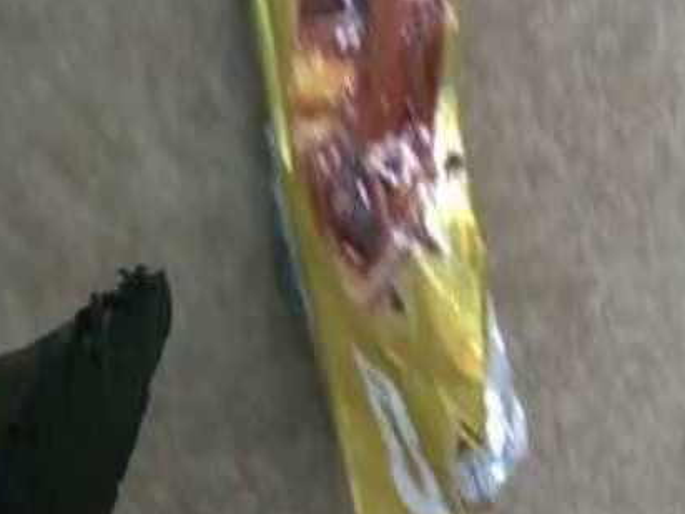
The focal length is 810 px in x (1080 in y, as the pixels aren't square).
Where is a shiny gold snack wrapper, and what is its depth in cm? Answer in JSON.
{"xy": [376, 153], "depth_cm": 20.5}
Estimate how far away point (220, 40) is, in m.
0.202
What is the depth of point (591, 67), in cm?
28.3
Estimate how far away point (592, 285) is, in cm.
26.9
